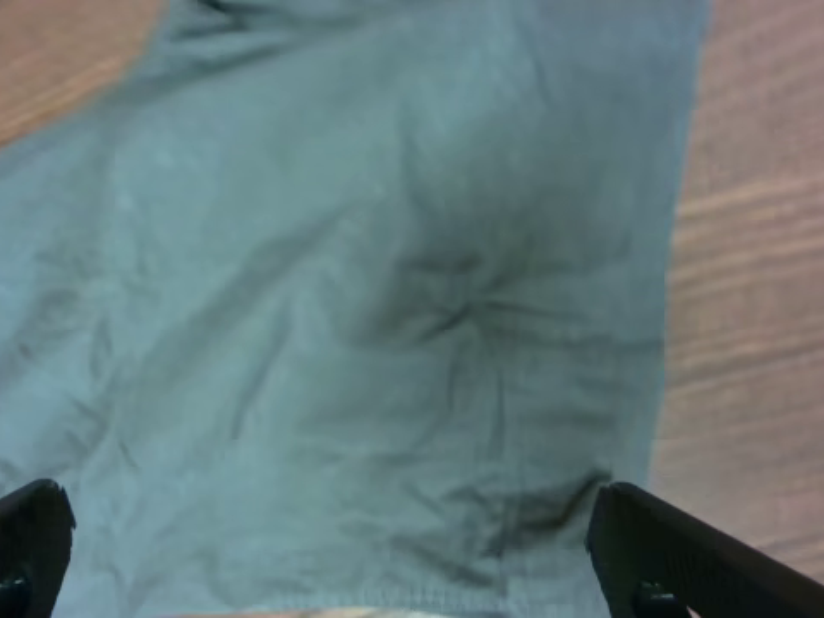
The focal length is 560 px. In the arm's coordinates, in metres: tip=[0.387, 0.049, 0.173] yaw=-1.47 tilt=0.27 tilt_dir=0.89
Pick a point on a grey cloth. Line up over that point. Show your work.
Grey cloth: at (272, 306)
Going straight down, the gripper lands at: (405, 291)
Error right in the picture ~ -0.067 m
Error up in the picture ~ -0.011 m
Picture right, in the arm's axes = (cos(yaw), sin(yaw)) = (cos(-1.47), sin(-1.47)) = (0.101, -0.995)
Picture up, in the arm's axes = (-sin(yaw), cos(yaw)) = (0.995, 0.101)
Move = error right * picture right + error up * picture up = -0.067 * (0.101, -0.995) + (-0.011) * (0.995, 0.101) = (-0.018, 0.066) m
Target = tip + move = (0.387, 0.049) + (-0.018, 0.066) = (0.369, 0.115) m
Length of the move = sqrt((-0.018)**2 + 0.066**2) = 0.068 m
Lined up to begin with (within 0.02 m)? 0.068 >= 0.02, so no
